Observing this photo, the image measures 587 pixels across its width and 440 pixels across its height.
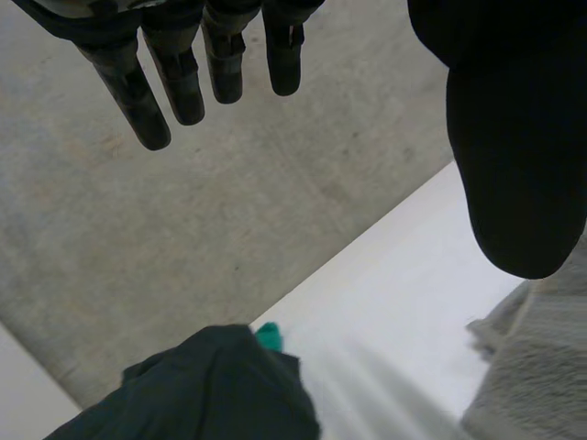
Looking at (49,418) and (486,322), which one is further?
(49,418)

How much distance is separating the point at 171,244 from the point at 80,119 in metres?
0.265

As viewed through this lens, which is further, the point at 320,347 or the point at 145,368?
the point at 320,347

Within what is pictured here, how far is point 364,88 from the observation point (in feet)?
2.377

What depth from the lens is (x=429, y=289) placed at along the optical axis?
0.383 m

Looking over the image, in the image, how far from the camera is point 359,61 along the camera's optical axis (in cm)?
72.1

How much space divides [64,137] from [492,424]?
2.306 feet

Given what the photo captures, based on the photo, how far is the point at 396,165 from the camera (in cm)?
74.3

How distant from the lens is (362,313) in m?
0.429

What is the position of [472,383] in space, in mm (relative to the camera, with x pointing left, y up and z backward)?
(-123, -111, -246)

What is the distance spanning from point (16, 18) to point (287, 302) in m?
0.659

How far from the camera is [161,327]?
2.145 ft

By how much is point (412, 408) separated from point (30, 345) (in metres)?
0.644

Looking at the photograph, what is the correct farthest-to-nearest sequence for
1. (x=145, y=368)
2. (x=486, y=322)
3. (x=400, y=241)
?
1. (x=400, y=241)
2. (x=145, y=368)
3. (x=486, y=322)

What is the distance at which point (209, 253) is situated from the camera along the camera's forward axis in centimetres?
66.8

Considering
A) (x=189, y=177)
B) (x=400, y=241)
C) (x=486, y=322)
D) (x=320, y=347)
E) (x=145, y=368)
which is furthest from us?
(x=189, y=177)

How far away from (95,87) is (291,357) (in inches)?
22.04

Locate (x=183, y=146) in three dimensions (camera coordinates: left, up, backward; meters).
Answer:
(0.201, 0.140, -0.654)

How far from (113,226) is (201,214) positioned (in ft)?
0.503

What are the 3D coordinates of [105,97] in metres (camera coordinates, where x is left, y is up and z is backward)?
(0.330, 0.219, -0.623)

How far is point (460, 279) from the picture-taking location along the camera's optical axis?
36.1 centimetres

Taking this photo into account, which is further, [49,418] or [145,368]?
[49,418]

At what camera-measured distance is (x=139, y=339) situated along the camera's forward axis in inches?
25.45
